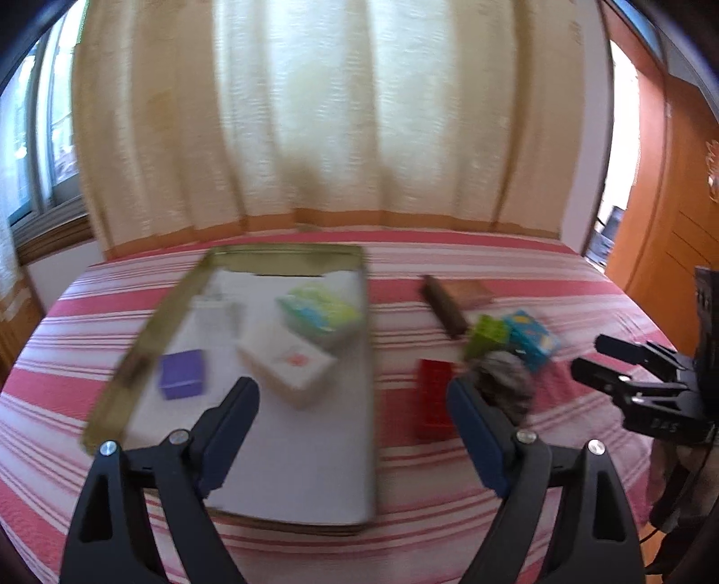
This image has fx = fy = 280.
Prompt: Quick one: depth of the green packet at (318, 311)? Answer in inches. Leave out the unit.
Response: 9.6

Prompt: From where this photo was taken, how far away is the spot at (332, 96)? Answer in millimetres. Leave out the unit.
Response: 325

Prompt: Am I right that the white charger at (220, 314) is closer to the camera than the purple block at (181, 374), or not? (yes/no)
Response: no

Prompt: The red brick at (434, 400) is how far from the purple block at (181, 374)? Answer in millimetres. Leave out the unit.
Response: 199

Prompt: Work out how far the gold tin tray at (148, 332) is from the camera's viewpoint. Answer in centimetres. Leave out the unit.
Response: 19.3

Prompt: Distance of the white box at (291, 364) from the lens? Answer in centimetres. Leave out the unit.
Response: 19.7

